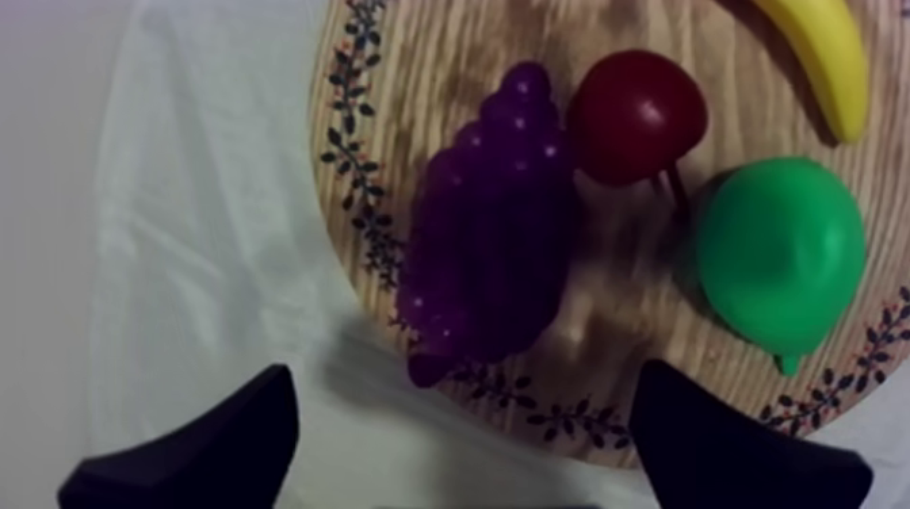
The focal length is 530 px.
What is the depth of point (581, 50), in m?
0.209
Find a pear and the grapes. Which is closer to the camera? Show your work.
Pear: pixel (779, 251), depth: about 15.3 cm
Grapes: pixel (489, 230), depth: about 19.7 cm
Comparison: 15.3 < 19.7
Answer: pear
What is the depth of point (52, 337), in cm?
33.2
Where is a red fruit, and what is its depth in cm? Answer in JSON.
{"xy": [637, 114], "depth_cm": 16.9}
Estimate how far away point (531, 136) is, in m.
0.192
